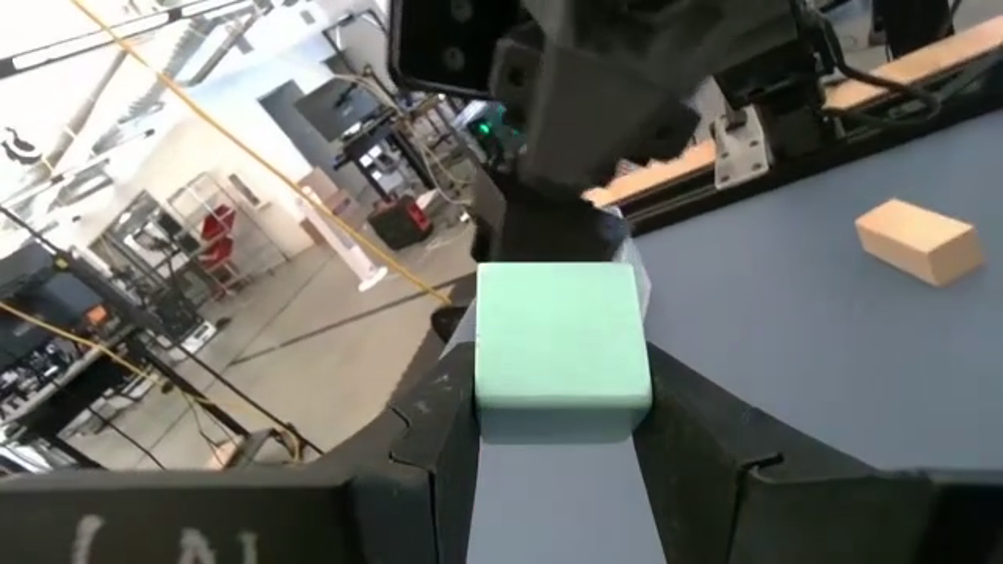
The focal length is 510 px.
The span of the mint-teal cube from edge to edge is 3.0 centimetres.
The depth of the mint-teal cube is 9.0 centimetres.
